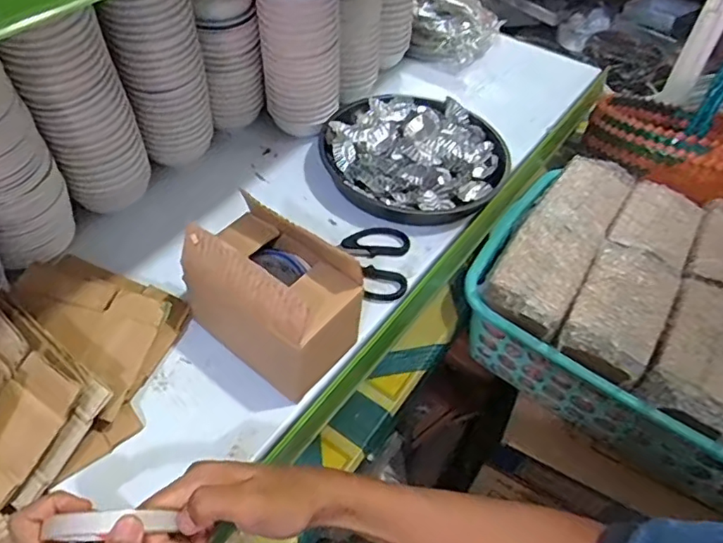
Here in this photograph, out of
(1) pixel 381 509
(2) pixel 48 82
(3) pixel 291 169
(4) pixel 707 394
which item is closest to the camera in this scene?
(1) pixel 381 509

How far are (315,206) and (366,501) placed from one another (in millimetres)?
326

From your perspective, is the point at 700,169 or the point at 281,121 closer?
the point at 281,121

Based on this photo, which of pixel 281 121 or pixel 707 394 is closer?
pixel 707 394

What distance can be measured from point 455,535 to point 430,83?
63.9cm

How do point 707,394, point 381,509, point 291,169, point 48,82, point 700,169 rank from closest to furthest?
point 381,509
point 48,82
point 707,394
point 291,169
point 700,169

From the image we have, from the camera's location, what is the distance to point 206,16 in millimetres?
553

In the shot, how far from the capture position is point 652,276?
2.091 feet

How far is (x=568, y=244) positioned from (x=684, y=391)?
191 millimetres

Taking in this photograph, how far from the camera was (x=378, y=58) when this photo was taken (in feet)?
2.388

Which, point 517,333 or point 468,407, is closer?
point 517,333

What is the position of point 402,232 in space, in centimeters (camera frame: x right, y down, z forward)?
(4.2, -4.2, 59.5)

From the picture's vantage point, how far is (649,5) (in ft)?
6.925

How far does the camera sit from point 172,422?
0.446 metres

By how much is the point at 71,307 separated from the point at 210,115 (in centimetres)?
29.1

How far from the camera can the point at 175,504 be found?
33.8 cm

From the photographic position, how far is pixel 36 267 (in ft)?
1.554

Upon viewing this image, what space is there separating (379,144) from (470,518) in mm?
395

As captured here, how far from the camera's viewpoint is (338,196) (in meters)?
0.616

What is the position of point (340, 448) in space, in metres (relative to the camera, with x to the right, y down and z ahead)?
(-0.024, 0.180, 0.580)

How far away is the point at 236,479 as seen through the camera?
1.140ft

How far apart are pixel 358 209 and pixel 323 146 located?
0.093 metres

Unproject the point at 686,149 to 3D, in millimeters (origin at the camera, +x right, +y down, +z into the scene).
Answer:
(421, -161, 754)
